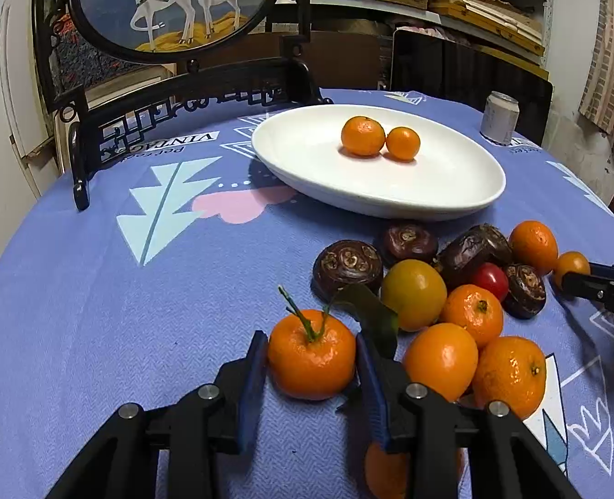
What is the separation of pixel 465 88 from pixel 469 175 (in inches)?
82.75

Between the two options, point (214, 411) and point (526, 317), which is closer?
point (214, 411)

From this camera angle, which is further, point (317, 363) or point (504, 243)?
point (504, 243)

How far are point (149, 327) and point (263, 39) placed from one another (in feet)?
3.680

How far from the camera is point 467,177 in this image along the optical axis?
0.261m

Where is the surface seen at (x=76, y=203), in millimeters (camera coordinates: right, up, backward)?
(-257, 57, -233)

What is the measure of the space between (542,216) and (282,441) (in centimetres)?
33.4

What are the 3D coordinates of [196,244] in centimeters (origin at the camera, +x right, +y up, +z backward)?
(-8.1, 0.5, -19.4)

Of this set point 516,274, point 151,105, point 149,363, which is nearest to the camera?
point 149,363

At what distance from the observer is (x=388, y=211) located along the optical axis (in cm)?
17.6

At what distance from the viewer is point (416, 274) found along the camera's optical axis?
13.2 cm

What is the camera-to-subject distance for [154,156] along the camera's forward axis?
12.30 inches

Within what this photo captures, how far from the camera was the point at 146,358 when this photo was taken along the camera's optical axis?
12.9 centimetres

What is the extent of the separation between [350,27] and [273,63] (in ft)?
2.808

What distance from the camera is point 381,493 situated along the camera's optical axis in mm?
70

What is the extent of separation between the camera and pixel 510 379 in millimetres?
88

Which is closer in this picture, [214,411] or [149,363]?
[214,411]

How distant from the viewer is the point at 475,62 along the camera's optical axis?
144.6 centimetres

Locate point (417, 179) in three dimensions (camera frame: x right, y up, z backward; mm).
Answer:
(107, 70, -254)

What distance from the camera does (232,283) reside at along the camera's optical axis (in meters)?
0.169

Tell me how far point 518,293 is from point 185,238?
0.237 m

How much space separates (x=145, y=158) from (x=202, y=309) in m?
0.265

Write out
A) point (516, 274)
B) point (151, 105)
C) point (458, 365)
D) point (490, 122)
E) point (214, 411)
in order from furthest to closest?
1. point (490, 122)
2. point (151, 105)
3. point (516, 274)
4. point (458, 365)
5. point (214, 411)
